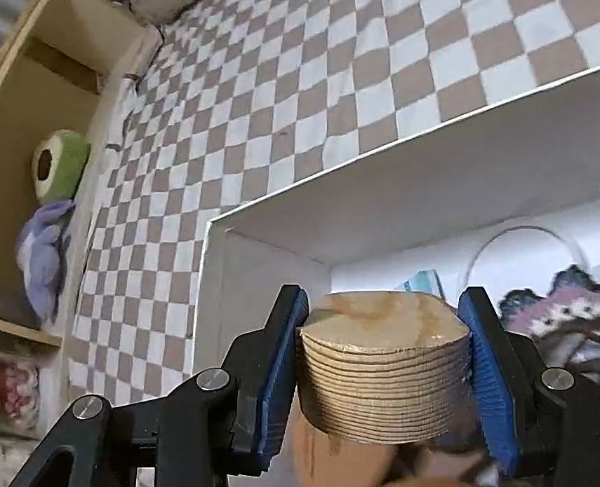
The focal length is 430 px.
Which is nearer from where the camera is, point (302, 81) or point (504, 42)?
point (504, 42)

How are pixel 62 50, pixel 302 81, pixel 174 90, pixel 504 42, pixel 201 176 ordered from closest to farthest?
pixel 504 42, pixel 302 81, pixel 201 176, pixel 174 90, pixel 62 50

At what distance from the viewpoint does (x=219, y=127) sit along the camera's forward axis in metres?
0.552

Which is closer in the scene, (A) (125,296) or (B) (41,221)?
(A) (125,296)

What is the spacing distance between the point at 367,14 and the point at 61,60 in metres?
0.935

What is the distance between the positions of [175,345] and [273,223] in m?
0.289

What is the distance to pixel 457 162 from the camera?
186 millimetres

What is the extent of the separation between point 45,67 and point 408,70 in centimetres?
100.2

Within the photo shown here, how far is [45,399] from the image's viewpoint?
0.677 meters

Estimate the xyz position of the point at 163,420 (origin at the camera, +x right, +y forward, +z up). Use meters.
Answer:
(-0.026, 0.073, -0.033)

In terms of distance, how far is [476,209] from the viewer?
0.229 m

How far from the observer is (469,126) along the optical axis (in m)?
0.160

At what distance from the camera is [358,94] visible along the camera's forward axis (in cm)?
37.5

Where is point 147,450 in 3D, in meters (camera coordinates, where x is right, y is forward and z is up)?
(-0.031, 0.073, -0.040)

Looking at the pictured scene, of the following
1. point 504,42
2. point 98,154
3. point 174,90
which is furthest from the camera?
point 98,154

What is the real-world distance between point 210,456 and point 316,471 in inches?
8.24

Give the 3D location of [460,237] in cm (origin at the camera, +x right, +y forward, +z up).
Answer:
(10.1, 26.3, 0.2)

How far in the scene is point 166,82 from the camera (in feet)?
2.369

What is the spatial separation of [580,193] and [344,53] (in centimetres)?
28.9

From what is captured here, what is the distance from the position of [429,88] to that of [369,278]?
0.514 ft

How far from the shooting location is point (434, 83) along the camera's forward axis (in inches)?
12.39

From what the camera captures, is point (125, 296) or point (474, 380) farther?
point (125, 296)

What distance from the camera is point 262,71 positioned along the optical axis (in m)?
0.517
